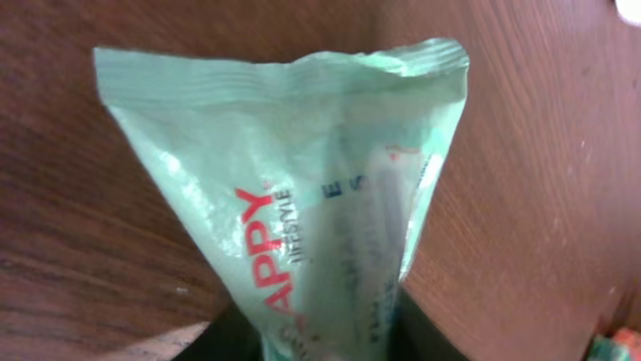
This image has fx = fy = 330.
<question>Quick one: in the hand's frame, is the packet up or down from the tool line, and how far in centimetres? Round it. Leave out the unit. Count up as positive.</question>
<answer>5</answer>
